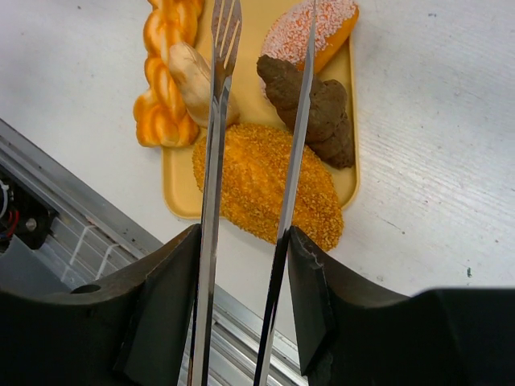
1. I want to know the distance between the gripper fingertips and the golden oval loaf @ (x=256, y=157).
Close to 13.3 centimeters.
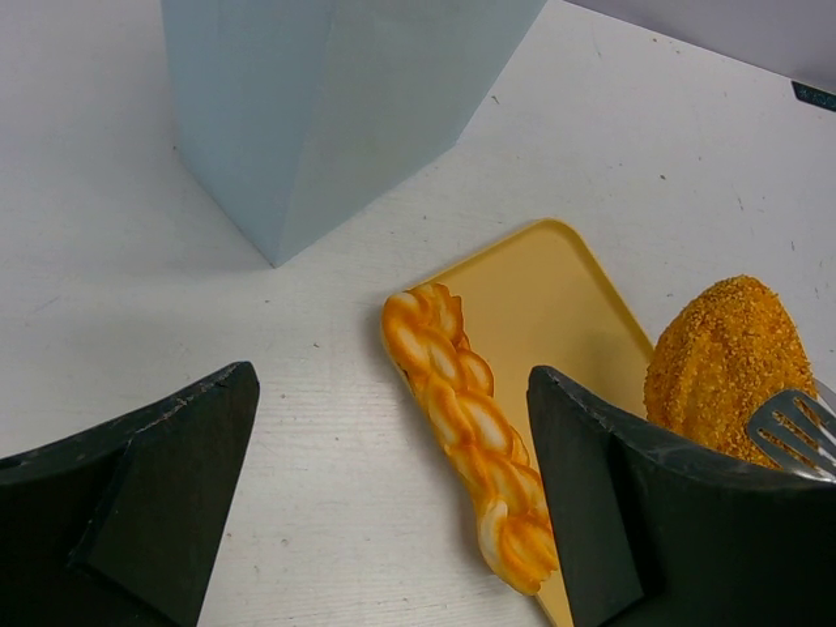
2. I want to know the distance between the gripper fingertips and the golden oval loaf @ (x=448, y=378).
Close to 21.4 centimeters.
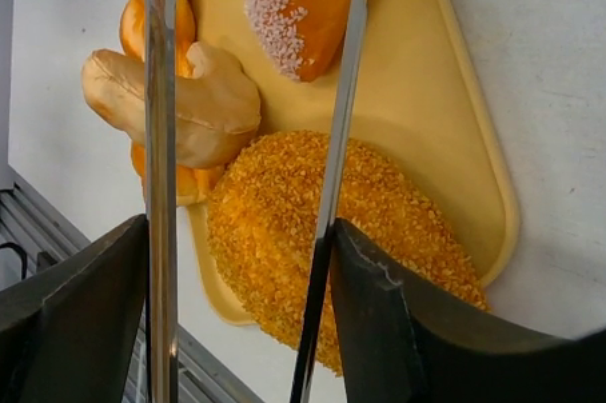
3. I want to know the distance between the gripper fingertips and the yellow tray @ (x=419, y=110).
Close to 12.2 centimeters.
